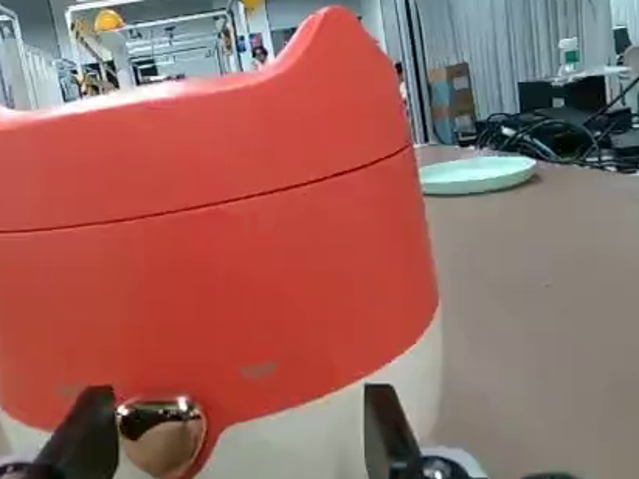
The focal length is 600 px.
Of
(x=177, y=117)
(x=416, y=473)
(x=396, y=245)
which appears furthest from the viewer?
(x=396, y=245)

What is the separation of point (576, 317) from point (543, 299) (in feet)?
0.116

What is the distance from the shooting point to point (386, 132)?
7.41 inches

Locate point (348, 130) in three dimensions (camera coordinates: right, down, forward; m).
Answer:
(0.008, -0.031, 0.173)

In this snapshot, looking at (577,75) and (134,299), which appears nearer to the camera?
(134,299)

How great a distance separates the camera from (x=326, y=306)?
17.6 cm

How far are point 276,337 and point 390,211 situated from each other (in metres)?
0.053

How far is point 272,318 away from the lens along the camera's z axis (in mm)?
169

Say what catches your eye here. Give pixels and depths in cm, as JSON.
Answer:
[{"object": "small shiny knob", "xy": [158, 430], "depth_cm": 16.4}]

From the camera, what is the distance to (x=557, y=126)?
1.028 m

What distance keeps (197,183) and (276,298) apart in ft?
0.128

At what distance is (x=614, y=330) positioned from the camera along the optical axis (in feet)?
1.247

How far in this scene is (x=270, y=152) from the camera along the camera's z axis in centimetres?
16.0

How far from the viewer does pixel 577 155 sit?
3.156 ft

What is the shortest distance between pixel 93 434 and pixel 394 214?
10.8cm

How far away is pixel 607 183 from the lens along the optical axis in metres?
0.763

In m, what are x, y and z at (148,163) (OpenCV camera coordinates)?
(-0.045, -0.020, 0.152)

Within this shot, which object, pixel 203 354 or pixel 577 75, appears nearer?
pixel 203 354
